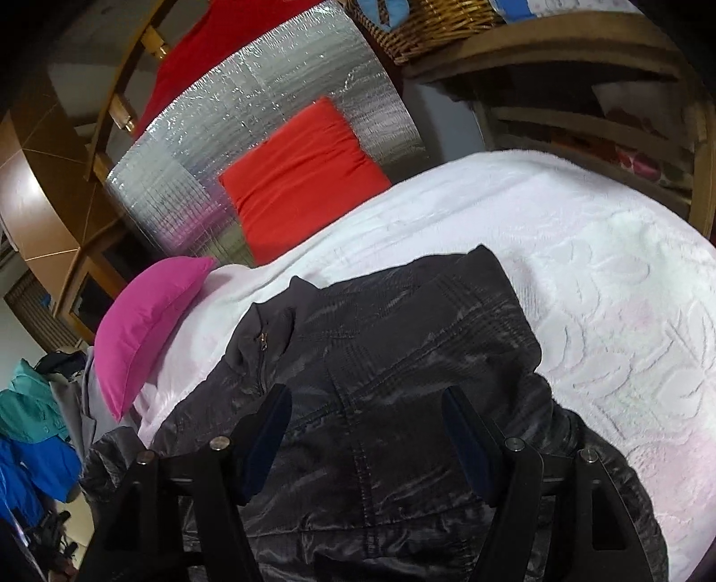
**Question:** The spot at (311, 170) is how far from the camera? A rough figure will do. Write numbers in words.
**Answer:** sixty-one centimetres

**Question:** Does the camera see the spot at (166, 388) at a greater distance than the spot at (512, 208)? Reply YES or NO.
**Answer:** YES

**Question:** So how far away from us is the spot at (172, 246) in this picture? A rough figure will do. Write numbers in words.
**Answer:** eighty-one centimetres

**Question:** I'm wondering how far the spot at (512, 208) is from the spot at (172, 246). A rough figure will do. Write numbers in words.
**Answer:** one hundred two centimetres

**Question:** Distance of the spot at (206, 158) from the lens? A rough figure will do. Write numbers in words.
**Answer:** sixty-five centimetres

